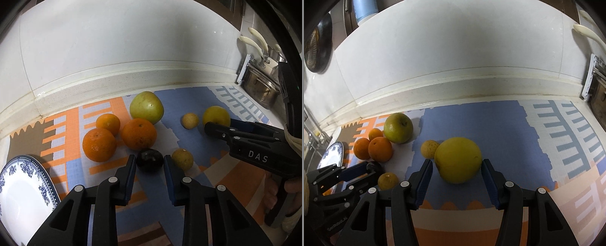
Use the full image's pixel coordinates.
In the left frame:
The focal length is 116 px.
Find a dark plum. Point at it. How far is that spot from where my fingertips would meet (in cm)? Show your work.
Where the fingertips would meet: pixel (149, 158), depth ~ 13.1 cm
Dark plum: pixel (149, 160), depth ~ 11.3 cm
Ahead = object depth - fingertip depth = 11.3 - 13.1 = -1.8 cm
Right of the fingertips ~ 0.0 cm
Down from the fingertips ~ -0.3 cm
Straight-line distance = sqrt(ahead**2 + right**2 + down**2) = sqrt((-1.8)**2 + 0.0**2 + (-0.3)**2) = 1.8 cm
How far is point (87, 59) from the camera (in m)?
0.166
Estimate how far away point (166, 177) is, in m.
0.094
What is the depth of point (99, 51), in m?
0.166
